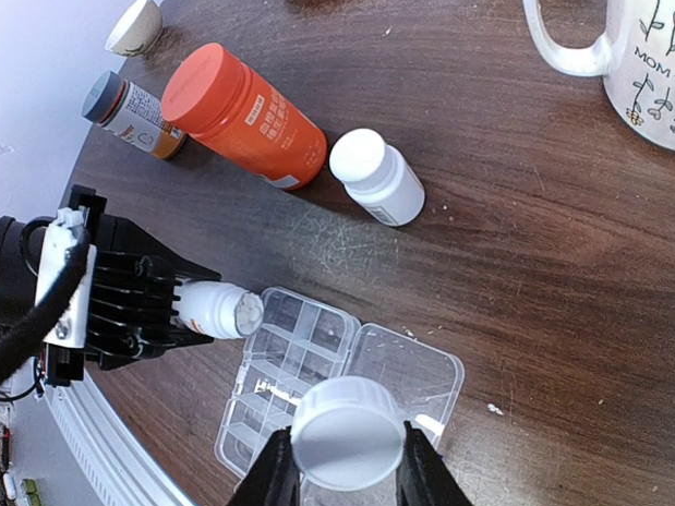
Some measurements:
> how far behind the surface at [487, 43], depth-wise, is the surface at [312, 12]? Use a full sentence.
The camera's distance to the surface at [312, 12] is greater than its distance to the surface at [487, 43] by 10.0 centimetres.
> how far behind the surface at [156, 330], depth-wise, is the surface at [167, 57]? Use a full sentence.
The camera's distance to the surface at [167, 57] is greater than its distance to the surface at [156, 330] by 34.6 centimetres.
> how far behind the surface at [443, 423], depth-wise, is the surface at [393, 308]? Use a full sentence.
The camera's distance to the surface at [393, 308] is greater than its distance to the surface at [443, 423] by 3.0 centimetres.
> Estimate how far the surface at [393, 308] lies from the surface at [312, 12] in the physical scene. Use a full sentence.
The actual distance between the surface at [312, 12] and the surface at [393, 308] is close to 29.3 centimetres.
